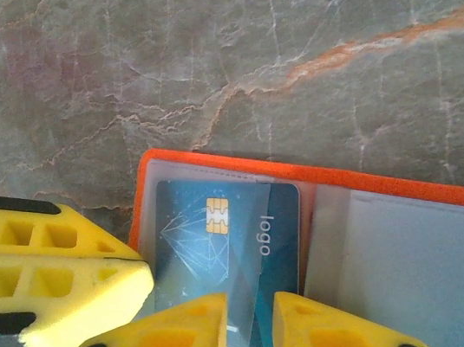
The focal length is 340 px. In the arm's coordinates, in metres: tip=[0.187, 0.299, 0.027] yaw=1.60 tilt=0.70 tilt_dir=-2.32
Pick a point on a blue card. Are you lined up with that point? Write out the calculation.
Blue card: at (227, 234)
Going straight down, the gripper lands at: (262, 302)
Error right in the picture ~ -0.013 m
Error up in the picture ~ 0.019 m
Picture right, in the arm's axes = (cos(yaw), sin(yaw)) = (cos(1.60), sin(1.60)) = (-0.029, 1.000)
Picture up, in the arm's axes = (-sin(yaw), cos(yaw)) = (-1.000, -0.029)
Move = error right * picture right + error up * picture up = -0.013 * (-0.029, 1.000) + 0.019 * (-1.000, -0.029) = (-0.019, -0.014) m
Goal = tip + move = (0.187, 0.299) + (-0.019, -0.014) = (0.168, 0.285) m
Length of the move = sqrt((-0.019)**2 + (-0.014)**2) = 0.024 m
Lined up (within 0.02 m)? 0.024 >= 0.02, so no
